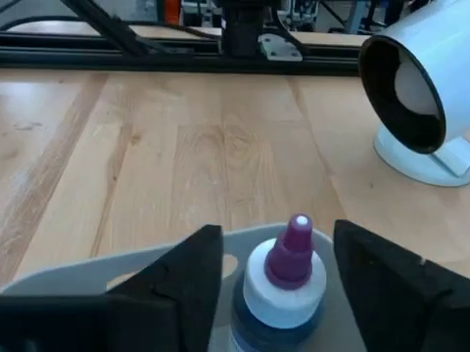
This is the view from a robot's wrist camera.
In standard image pixel coordinates, would the check x(the bottle at column 281, row 282) < x(the white lamp at column 461, row 63) pass?
yes
Should I advise someone starting from the bottle at column 281, row 282 to search to the right in the image for the white lamp at column 461, row 63?
yes
A caption banner slides in from one edge of the photo. From which edge, bottom or top, must it come to cover the white lamp at column 461, row 63 before the bottle at column 281, row 282?
top
